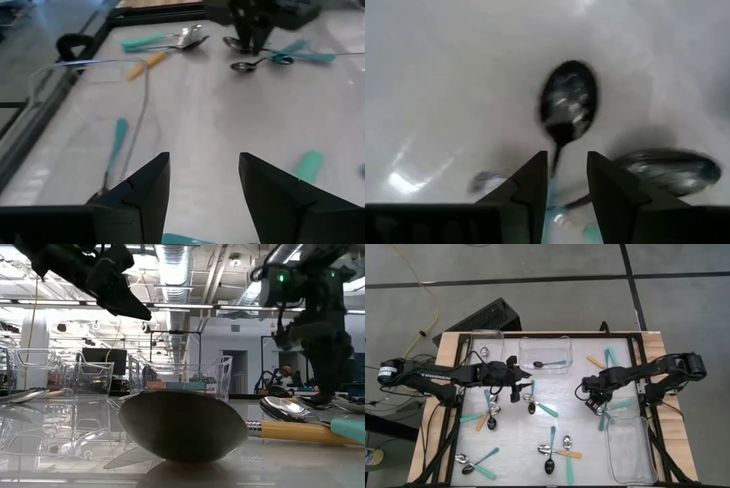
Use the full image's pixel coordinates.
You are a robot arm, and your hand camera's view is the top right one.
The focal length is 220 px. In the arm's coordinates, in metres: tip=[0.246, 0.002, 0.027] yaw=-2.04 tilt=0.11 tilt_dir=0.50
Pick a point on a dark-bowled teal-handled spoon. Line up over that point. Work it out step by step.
Dark-bowled teal-handled spoon: pixel (566, 102)
Where the gripper would land: (567, 145)
Offset right in the picture ≈ -0.001 m
Offset up in the picture ≈ 0.025 m
Picture right, in the arm's axes = (cos(yaw), sin(yaw)) = (cos(-2.04), sin(-2.04)) = (-0.452, -0.892)
Picture up, in the arm's axes = (-sin(yaw), cos(yaw)) = (0.892, -0.452)
Move = offset right × picture right + offset up × picture up = -0.001 × (-0.452, -0.892) + 0.025 × (0.892, -0.452) = (0.023, -0.010) m
Target = tip + move = (0.246, 0.002) + (0.023, -0.010) = (0.269, -0.008) m
Distance to move = √(0.023² + (-0.010)²) = 0.025 m
Lined up already (within 0.02 m)? 0.025 ≥ 0.02, so no
